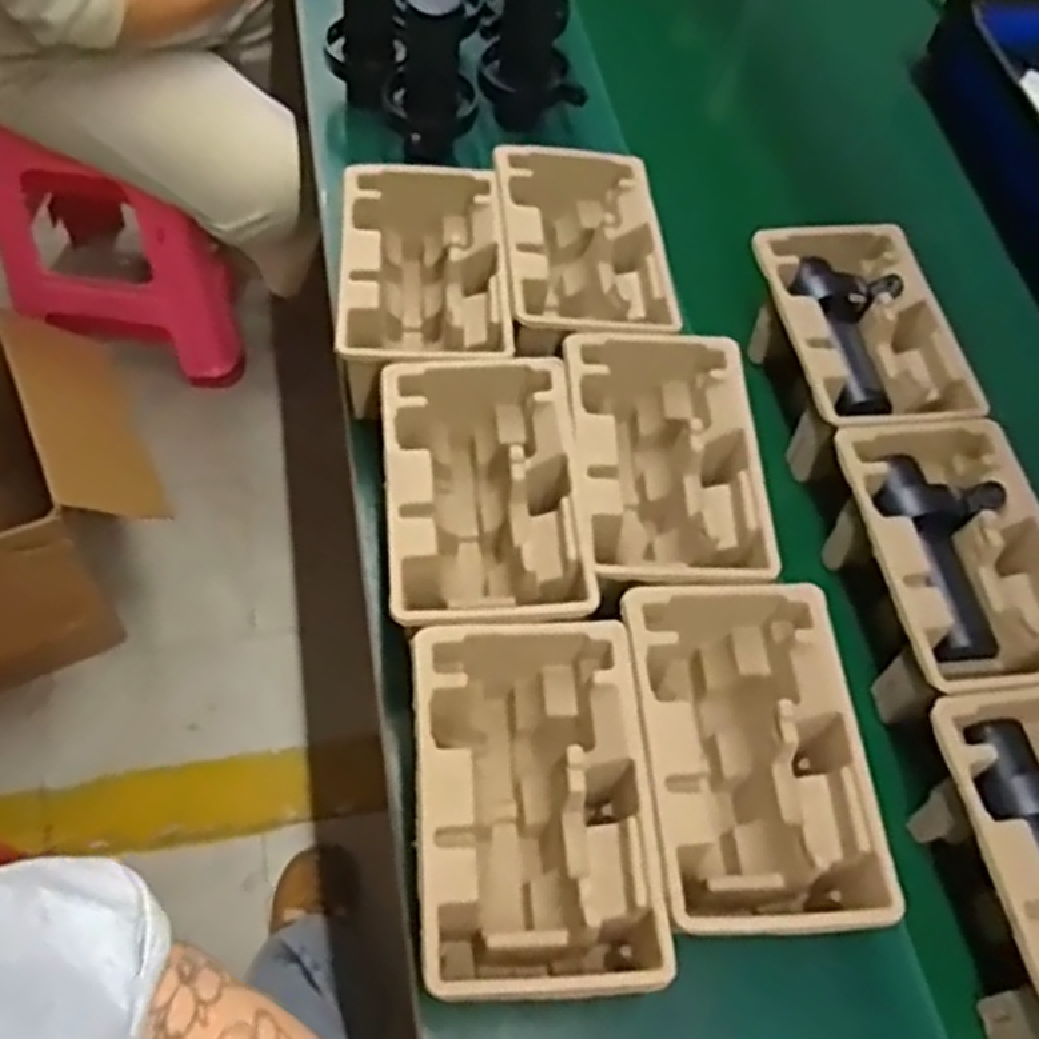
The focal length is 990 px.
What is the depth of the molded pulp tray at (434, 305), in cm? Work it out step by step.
Edges: (373, 164), (373, 418)
Physical size ~ 23.1 cm
Size in pixels = 418 - 164 = 254 px
Distance from the camera = focal length * physical size / size in pixels = 990 * 23.1 / 254 = 90.0 cm
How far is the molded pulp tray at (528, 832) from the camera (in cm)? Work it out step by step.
Edges: (544, 625), (544, 998)
Physical size ~ 25.2 cm
Size in pixels = 998 - 625 = 373 px
Distance from the camera = focal length * physical size / size in pixels = 990 * 25.2 / 373 = 66.9 cm
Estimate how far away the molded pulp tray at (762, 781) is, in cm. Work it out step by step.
Edges: (736, 585), (791, 935)
Physical size ~ 24.9 cm
Size in pixels = sqrt((791 - 736)**2 + (935 - 585)**2) = 354 px
Distance from the camera = focal length * physical size / size in pixels = 990 * 24.9 / 354 = 69.6 cm
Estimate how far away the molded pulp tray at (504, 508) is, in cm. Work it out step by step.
Edges: (490, 359), (490, 621)
Physical size ~ 20.9 cm
Size in pixels = 621 - 359 = 262 px
Distance from the camera = focal length * physical size / size in pixels = 990 * 20.9 / 262 = 79.0 cm
